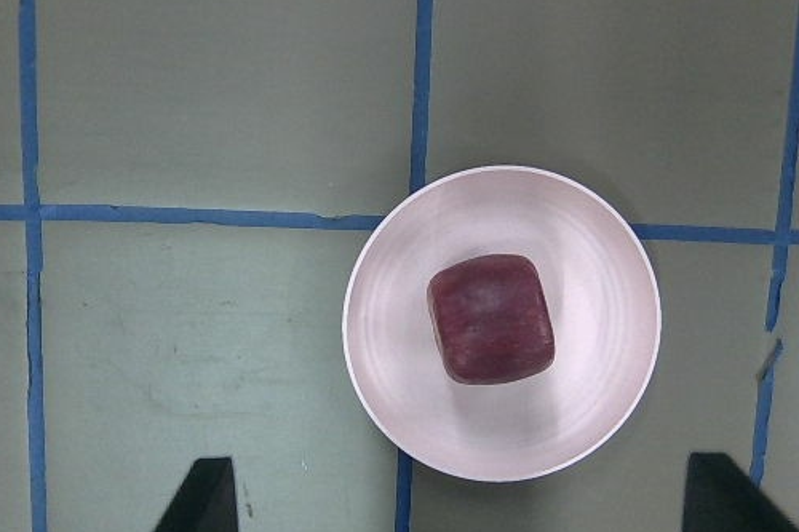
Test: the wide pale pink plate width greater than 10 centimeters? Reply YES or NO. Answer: YES
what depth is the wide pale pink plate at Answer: Looks like 48.3 centimeters.
